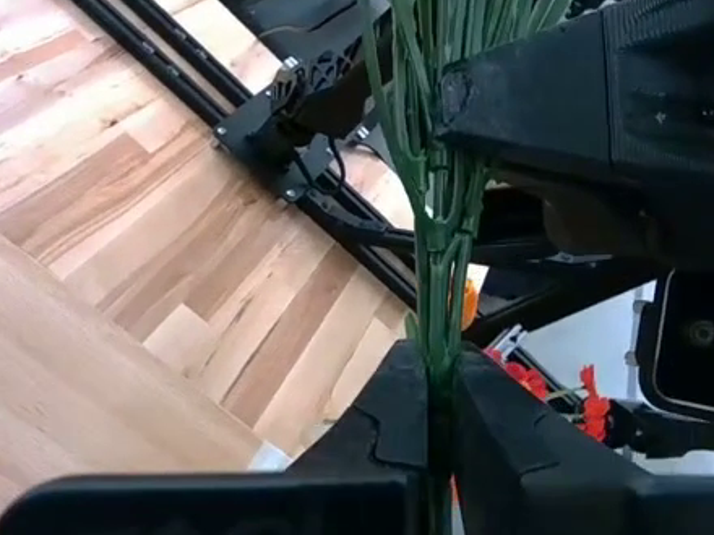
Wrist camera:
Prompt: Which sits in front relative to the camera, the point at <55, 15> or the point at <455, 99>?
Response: The point at <455, 99>.

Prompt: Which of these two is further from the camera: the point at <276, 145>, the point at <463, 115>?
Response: The point at <276, 145>.

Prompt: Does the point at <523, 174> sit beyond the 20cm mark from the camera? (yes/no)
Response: No.

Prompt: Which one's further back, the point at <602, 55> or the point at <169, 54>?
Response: The point at <169, 54>.

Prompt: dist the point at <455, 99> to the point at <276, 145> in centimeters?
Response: 55.4cm.

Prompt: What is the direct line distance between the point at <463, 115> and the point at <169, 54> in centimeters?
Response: 64.6cm.

